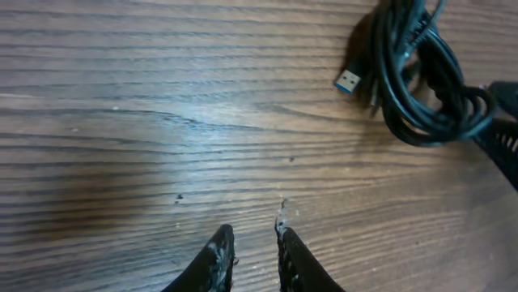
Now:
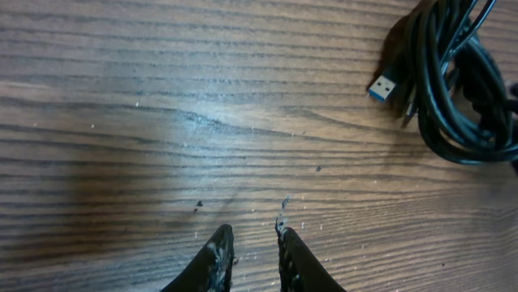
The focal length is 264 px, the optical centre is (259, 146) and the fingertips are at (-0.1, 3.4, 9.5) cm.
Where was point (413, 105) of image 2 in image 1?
[377, 96]
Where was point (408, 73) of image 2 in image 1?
[369, 67]
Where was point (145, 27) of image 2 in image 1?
[119, 37]
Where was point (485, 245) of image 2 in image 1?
[457, 223]
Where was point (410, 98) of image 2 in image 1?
[373, 90]
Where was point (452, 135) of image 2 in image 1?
[412, 121]
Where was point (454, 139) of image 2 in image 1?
[414, 125]
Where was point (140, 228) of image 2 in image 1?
[125, 221]
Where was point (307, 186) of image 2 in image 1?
[282, 176]
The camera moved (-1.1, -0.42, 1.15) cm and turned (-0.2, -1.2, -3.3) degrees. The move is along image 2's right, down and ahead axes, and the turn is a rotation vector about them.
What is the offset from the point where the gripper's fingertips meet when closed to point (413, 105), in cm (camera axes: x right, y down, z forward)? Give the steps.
In image 1: (377, 96)
Lens distortion: small
With the camera's turn undone = (377, 96) rotated by (0.2, 1.2, 3.3) degrees = (387, 102)
Disparity in x = 387 - 413 = -26 px
Pixels from centre = 387 - 259 = 128 px
Depth = (focal length · move right - pixels from centre · move ahead) / disparity = (264 · (-1.1) - 128 · 1.15) / (-26) = (-290.4 - 147.2) / (-26) = -437.6 / (-26) = 16.8 cm
Right of the camera = (x - centre x) · depth / focal length = (413 - 259) · 16.8 / 264 = 9.8 cm
Down from the camera = (y - centre y) · depth / focal length = (105 - 146) · 16.8 / 264 = -2.6 cm
From the fingertips = (right, down, depth) - fingertips = (9.8, -2.6, 16.8) - (-0.1, 3.4, 9.5) = (9.9, -6.0, 7.3) cm
Between the fingers? no
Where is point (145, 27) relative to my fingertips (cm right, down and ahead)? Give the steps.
In image 1: (119, 37)
Lens distortion: small
With the camera's turn undone = (119, 37) rotated by (0.2, 1.2, 3.3) degrees = (132, 29)
Disparity in x = 132 - 145 = -13 px
Pixels from centre = 132 - 259 = -127 px
Depth = (focal length · move right - pixels from centre · move ahead) / disparity = (264 · (-1.1) - (-127) · 1.15) / (-13) = (-290.4 - (-146.05)) / (-13) = -144.35 / (-13) = 11.1 cm
Right of the camera = (x - centre x) · depth / focal length = (145 - 259) · 11.1 / 264 = -4.8 cm
Down from the camera = (y - centre y) · depth / focal length = (27 - 146) · 11.1 / 264 = -5.0 cm
From the fingertips = (right, down, depth) - fingertips = (-4.8, -5.0, 11.1) - (-0.1, 3.4, 9.5) = (-4.7, -8.4, 1.6) cm
Between the fingers? no
